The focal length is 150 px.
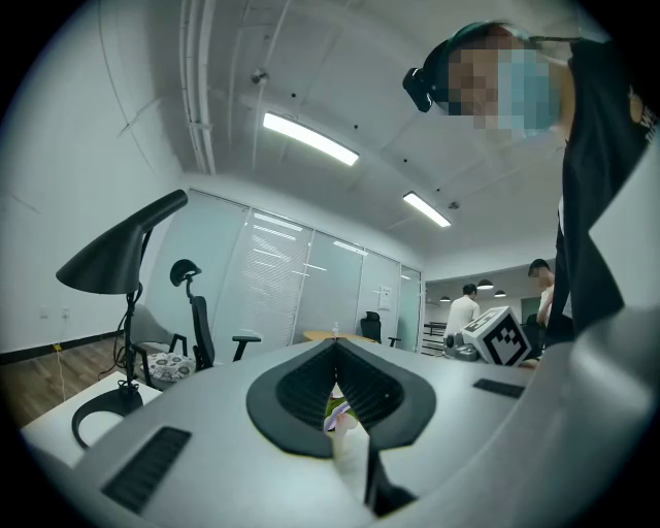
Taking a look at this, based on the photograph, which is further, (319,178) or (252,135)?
(319,178)

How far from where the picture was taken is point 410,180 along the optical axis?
8.199ft

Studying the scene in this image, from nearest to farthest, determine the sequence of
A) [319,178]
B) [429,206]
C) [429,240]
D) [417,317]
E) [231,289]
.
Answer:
1. [231,289]
2. [429,206]
3. [319,178]
4. [417,317]
5. [429,240]

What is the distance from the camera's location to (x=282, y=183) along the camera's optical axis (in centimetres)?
255.3

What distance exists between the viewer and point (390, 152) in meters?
2.29

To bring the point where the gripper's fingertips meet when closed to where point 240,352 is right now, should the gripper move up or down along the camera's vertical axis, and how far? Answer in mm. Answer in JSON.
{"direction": "down", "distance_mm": 691}

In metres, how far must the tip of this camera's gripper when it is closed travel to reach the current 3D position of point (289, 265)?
2.35

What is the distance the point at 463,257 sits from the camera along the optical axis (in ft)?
9.70

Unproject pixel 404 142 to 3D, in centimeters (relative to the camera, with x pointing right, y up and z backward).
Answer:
(121.3, 199.6, -205.7)

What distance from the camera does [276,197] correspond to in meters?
2.47

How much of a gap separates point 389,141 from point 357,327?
3.26 m

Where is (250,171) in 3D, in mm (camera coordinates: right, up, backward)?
(-1423, 1605, -2316)

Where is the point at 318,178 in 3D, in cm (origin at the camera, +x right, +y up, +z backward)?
(-26.7, 169.5, -289.5)

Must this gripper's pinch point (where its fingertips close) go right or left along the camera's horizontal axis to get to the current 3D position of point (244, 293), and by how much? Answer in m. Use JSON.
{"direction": "left", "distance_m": 1.228}

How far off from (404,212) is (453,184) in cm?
129.0

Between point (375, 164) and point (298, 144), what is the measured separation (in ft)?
4.67

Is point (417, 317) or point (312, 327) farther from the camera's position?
point (417, 317)

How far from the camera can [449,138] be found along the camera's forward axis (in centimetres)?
172.0

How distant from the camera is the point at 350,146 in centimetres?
211.9

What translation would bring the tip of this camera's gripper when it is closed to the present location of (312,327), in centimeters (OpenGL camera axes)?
(-29.7, -95.7, -221.6)

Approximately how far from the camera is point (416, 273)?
3742 millimetres

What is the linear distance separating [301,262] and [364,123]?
244.0cm

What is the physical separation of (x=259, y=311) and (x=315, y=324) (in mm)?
870

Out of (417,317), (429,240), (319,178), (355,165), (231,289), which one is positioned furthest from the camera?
(429,240)

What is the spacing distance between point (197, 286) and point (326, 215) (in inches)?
94.14

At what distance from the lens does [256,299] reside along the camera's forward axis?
2.07 m
